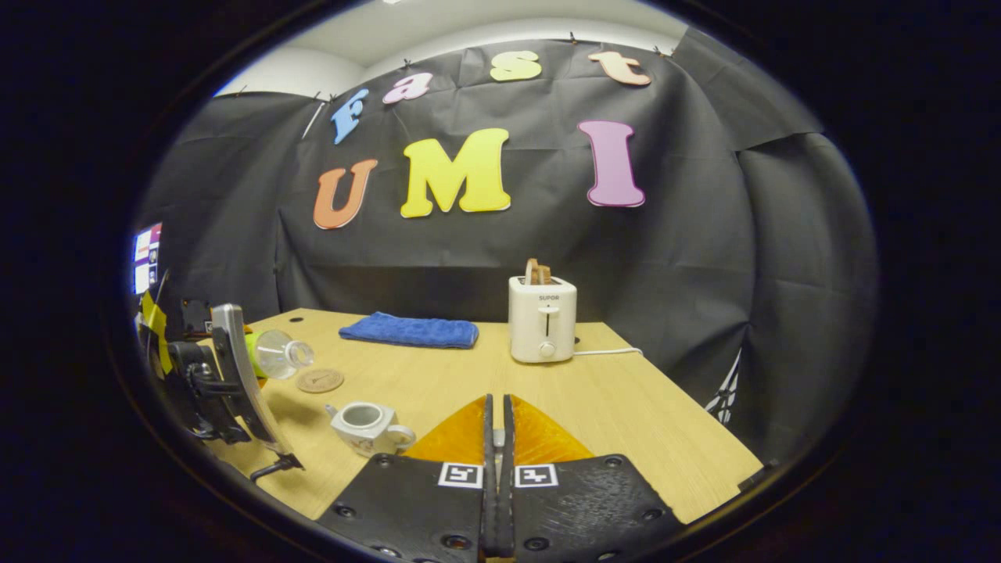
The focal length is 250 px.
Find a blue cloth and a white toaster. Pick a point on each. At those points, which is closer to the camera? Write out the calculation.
Blue cloth: at (435, 333), depth ≈ 58.0 cm
White toaster: at (540, 303), depth ≈ 44.6 cm
Depths: 44.6 < 58.0
Closer: white toaster
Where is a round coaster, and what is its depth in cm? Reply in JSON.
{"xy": [317, 380], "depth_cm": 31.8}
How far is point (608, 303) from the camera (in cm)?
67.5
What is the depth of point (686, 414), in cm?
23.2
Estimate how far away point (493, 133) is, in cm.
63.8
